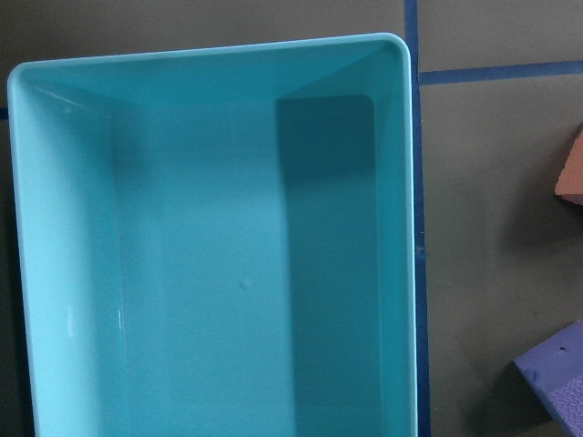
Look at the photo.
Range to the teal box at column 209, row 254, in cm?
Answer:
I'd say 35 centimeters.
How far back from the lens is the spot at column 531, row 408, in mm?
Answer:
Close to 347 millimeters.
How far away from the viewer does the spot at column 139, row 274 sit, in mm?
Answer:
350 millimeters.
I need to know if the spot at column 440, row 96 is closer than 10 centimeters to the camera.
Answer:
No.
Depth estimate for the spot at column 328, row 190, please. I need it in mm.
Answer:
The spot at column 328, row 190 sits about 341 millimeters away.
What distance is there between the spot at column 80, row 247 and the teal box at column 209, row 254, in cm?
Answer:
The distance is about 10 centimeters.
